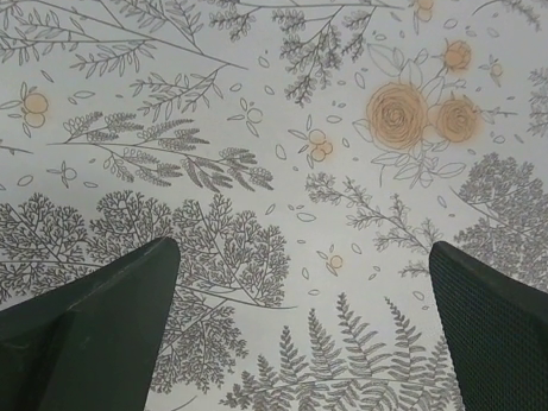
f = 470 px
Input: Of pixel (x=392, y=340) and pixel (x=6, y=263), which lies nearer to the camera?
Output: pixel (x=6, y=263)
Input: Pixel (x=402, y=212) — depth?
Output: 0.274 metres
Input: Estimate the real-world distance between pixel (x=402, y=212) and pixel (x=400, y=179).
Output: 0.019 metres
